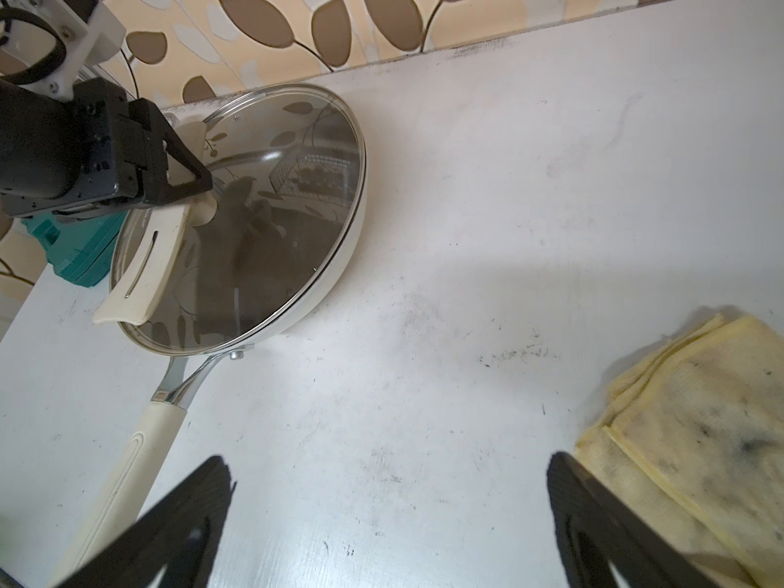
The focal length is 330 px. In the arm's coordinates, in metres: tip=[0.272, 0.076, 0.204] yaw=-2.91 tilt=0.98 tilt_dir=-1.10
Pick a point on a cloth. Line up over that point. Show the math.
Cloth: pixel (727, 448)
Going straight down, the gripper lands at: (460, 473)
Gap right in the picture: about 0.171 m
Gap up in the picture: about 0.015 m
Picture right, in the arm's axes = (cos(yaw), sin(yaw)) = (cos(-2.91), sin(-2.91)) = (-0.973, -0.230)
Picture up, in the arm's axes = (-sin(yaw), cos(yaw)) = (0.230, -0.973)
Move = gap right * picture right + gap up * picture up = 0.171 * (-0.973, -0.230) + 0.015 * (0.230, -0.973) = (-0.163, -0.054) m
Target = tip + move = (0.272, 0.076) + (-0.163, -0.054) = (0.109, 0.022) m
Distance to move = sqrt((-0.163)^2 + (-0.054)^2) = 0.172 m
Lined up already (within 0.02 m)? 0.172 >= 0.02, so no
